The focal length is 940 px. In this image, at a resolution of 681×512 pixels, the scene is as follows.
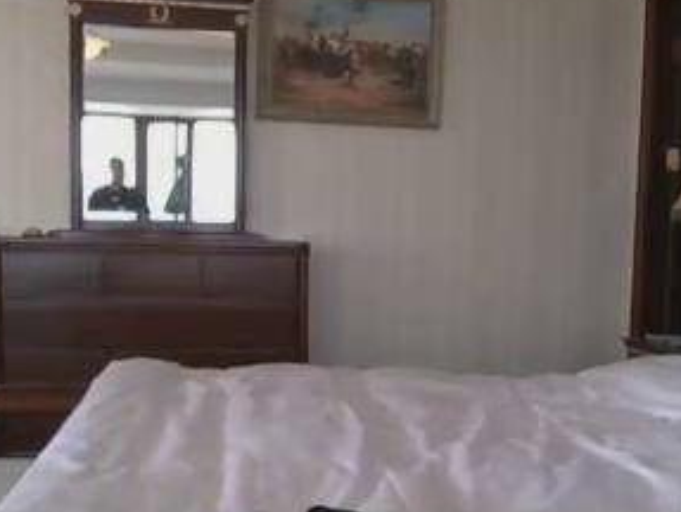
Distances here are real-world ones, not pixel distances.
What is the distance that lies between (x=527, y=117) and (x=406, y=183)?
0.626m

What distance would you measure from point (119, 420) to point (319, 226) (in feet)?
8.564

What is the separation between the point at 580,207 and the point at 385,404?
273.8cm

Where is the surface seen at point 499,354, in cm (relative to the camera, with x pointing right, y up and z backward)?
(72.3, -44.6, -417.1)

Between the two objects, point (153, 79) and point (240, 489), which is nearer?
point (240, 489)

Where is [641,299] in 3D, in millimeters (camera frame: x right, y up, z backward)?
(1367, -198, -4128)

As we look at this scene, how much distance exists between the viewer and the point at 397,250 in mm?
4096

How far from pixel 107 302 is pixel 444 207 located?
1.498 metres

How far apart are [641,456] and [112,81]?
304.8 cm

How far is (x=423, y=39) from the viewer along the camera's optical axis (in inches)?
160.44

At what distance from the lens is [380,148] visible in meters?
4.072

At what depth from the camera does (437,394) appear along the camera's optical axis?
184.8 centimetres

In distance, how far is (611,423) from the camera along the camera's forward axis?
1594 millimetres

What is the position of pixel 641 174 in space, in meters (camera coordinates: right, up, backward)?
(1.355, 0.368, -4.123)

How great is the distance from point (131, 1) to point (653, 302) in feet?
8.336

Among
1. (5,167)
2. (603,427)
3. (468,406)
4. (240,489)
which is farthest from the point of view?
(5,167)

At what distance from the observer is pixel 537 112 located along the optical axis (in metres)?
4.160

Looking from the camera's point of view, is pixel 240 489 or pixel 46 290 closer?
pixel 240 489

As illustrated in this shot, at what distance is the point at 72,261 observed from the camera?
11.327ft

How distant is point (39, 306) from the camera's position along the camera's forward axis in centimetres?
344.1

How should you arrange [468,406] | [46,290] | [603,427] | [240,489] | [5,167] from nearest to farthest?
[240,489]
[603,427]
[468,406]
[46,290]
[5,167]

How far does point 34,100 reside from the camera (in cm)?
387.5

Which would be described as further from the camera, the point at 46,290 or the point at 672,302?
the point at 672,302
